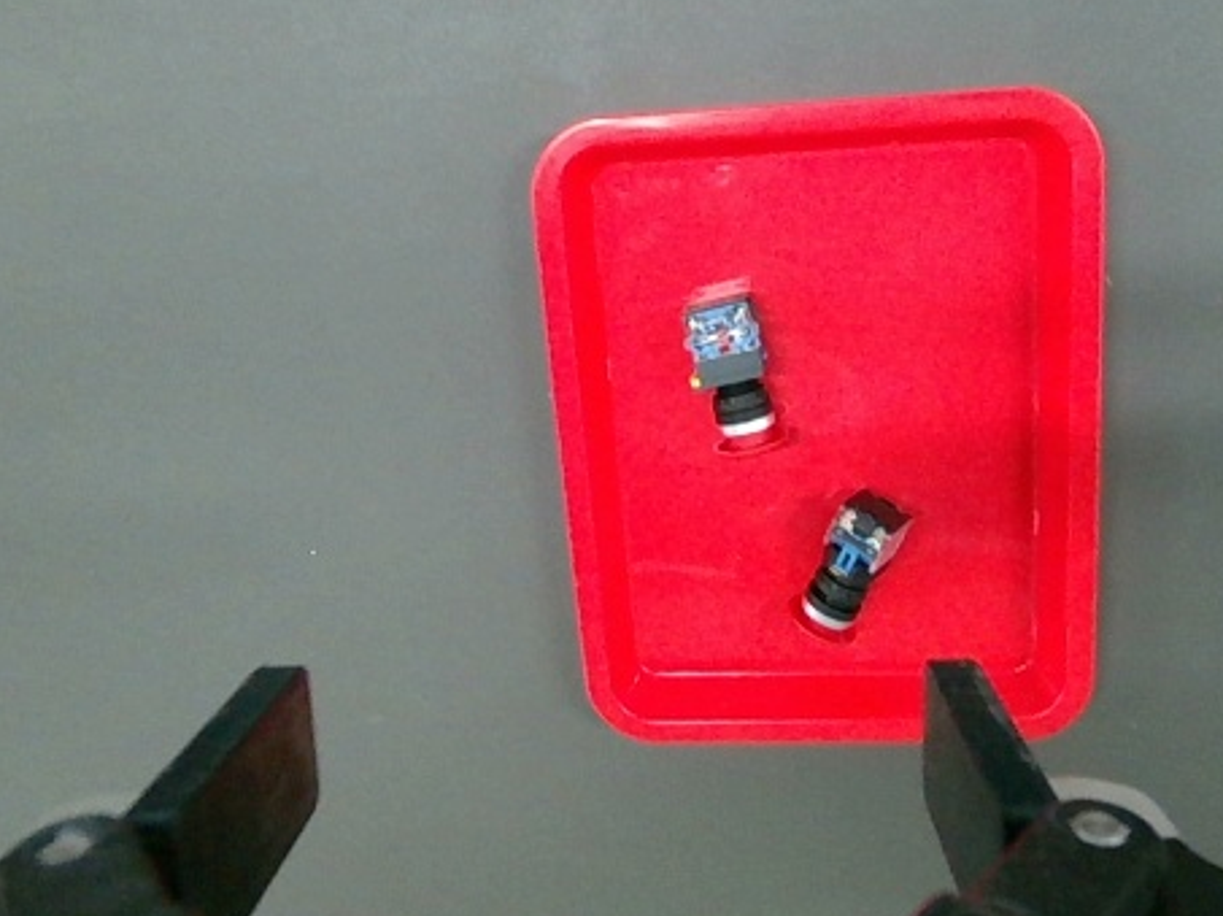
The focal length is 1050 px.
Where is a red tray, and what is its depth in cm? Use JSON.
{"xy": [911, 236], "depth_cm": 51.3}
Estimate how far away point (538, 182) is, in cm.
50.4
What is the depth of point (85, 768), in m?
0.644
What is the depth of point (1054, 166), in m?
0.484
